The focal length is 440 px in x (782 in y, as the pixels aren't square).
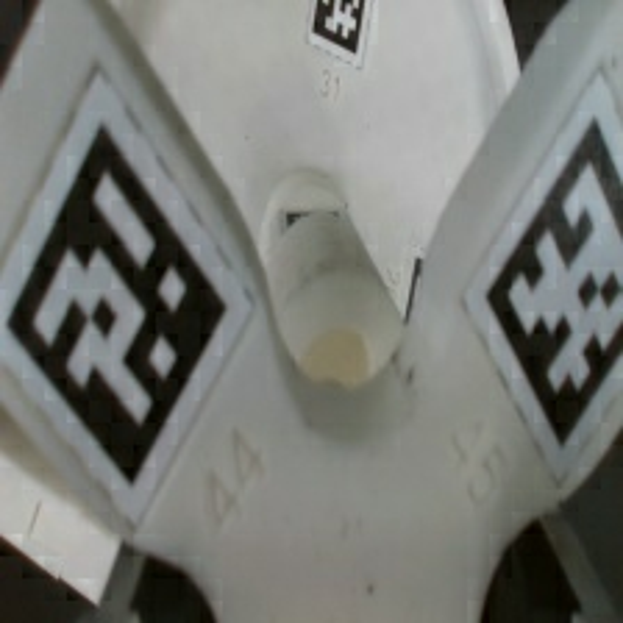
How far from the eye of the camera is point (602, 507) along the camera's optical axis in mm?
254

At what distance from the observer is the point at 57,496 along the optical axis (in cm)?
18.8

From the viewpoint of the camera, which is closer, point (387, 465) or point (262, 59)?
point (387, 465)

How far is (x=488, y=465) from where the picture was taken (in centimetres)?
6.2

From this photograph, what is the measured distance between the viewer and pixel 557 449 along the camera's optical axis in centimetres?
6.3

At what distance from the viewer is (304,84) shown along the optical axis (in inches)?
7.39

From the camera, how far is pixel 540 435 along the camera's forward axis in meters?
0.062

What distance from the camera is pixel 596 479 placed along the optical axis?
0.250m

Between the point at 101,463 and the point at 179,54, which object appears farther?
the point at 179,54

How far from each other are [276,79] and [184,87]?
3.8cm

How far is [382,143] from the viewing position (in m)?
0.197

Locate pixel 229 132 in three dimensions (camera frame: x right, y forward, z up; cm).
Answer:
(-3.7, 18.7, 4.2)

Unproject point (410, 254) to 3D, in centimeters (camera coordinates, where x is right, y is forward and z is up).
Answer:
(4.5, 20.7, 1.4)

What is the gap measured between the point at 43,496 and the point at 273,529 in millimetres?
168

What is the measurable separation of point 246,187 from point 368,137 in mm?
56

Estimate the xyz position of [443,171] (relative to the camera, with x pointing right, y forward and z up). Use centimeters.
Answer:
(5.9, 20.2, 3.5)

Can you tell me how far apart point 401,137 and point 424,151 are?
0.011 metres

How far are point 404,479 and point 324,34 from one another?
0.147 metres

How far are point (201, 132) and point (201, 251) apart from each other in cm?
14.3

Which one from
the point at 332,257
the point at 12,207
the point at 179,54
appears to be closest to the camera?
the point at 12,207

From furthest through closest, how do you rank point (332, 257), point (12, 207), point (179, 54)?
1. point (179, 54)
2. point (332, 257)
3. point (12, 207)

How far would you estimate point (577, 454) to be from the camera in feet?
0.207

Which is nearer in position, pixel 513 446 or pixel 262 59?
pixel 513 446
